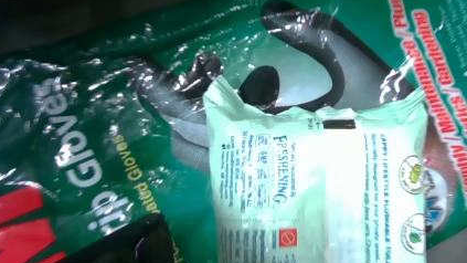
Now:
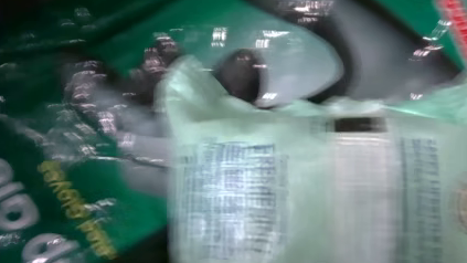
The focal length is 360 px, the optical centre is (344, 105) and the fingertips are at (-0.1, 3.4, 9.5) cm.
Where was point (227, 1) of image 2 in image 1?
[256, 30]
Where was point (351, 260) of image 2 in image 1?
[336, 207]
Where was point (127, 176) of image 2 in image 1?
[175, 150]
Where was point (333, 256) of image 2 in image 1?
[325, 205]
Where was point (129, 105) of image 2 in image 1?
[178, 99]
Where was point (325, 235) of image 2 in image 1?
[320, 192]
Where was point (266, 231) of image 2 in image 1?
[282, 189]
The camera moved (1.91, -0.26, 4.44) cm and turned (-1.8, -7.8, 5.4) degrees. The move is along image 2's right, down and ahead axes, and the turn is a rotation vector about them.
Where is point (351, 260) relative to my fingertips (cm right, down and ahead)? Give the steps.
Same point in image 1: (336, 207)
Lens distortion: small
With the camera's turn undone = (336, 207) rotated by (1.8, 7.8, -5.4) degrees = (394, 194)
Shift in y = 194 - 260 = -66 px
Pixels from centre = 194 - 105 = 89 px
Depth = (focal length × move down - pixels from centre × move ahead) / shift = (360 × (-0.26) - 89 × 4.44) / (-66) = (-93.6 - 395.16) / (-66) = -488.76 / (-66) = 7.4 cm
Right of the camera = (x - centre x) × depth / focal length = (351 - 344) × 7.4 / 360 = 0.1 cm
Down from the camera = (y - centre y) × depth / focal length = (260 - 105) × 7.4 / 360 = 3.2 cm
From the fingertips = (right, down, depth) - fingertips = (0.1, 3.2, 7.4) - (-0.1, 3.4, 9.5) = (0.2, -0.2, -2.1) cm
If I closed now, would that point be between the fingertips? maybe
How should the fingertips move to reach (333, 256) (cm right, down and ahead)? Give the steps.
Same point in image 1: (325, 205)
Lens distortion: small
With the camera's turn undone = (325, 205) rotated by (1.8, 7.8, -5.4) degrees = (383, 192)
Shift in y = 192 - 256 = -64 px
Pixels from centre = 192 - 105 = 87 px
Depth = (focal length × move down - pixels from centre × move ahead) / shift = (360 × (-0.26) - 87 × 4.44) / (-64) = (-93.6 - 386.28) / (-64) = -479.88 / (-64) = 7.5 cm
Right of the camera = (x - centre x) × depth / focal length = (333 - 344) × 7.5 / 360 = -0.2 cm
Down from the camera = (y - centre y) × depth / focal length = (256 - 105) × 7.5 / 360 = 3.1 cm
From the fingertips = (right, down, depth) - fingertips = (-0.2, 3.1, 7.5) - (-0.1, 3.4, 9.5) = (-0.1, -0.3, -2.0) cm
If I closed now, would that point be between the fingertips? maybe
